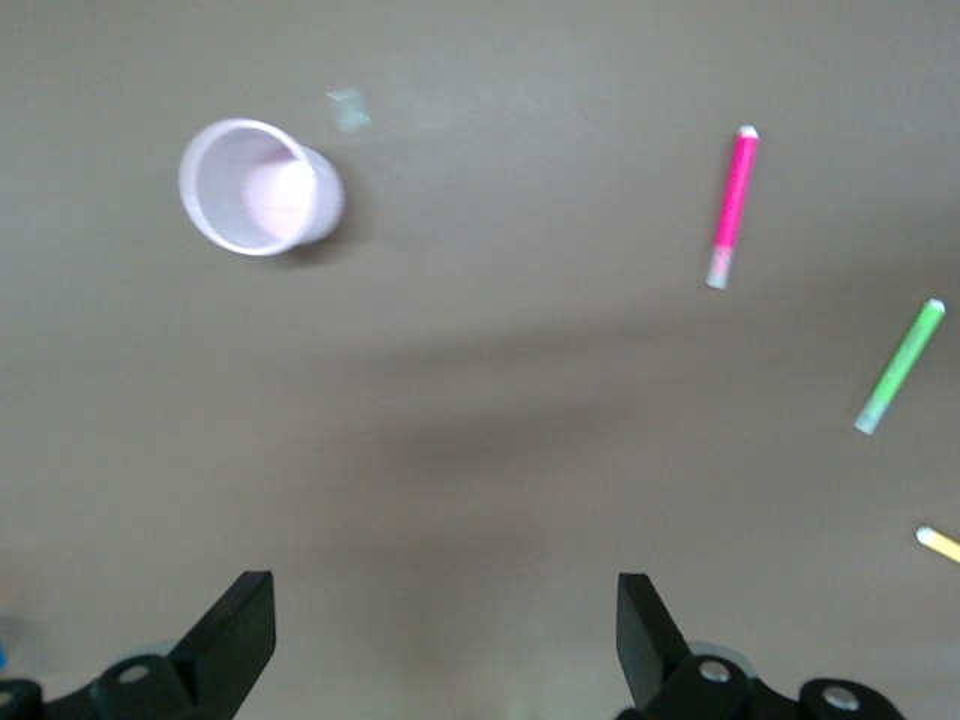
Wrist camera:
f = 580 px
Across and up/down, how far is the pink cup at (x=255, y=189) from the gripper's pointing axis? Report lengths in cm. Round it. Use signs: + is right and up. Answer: [-18, 18]
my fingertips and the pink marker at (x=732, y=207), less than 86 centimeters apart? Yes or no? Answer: yes
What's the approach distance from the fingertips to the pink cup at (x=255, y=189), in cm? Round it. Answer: 32
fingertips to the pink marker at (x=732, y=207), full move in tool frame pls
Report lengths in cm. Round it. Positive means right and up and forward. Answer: [21, 17, 33]
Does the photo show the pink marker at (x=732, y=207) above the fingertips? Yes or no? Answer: yes
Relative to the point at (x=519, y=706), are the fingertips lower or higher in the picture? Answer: higher
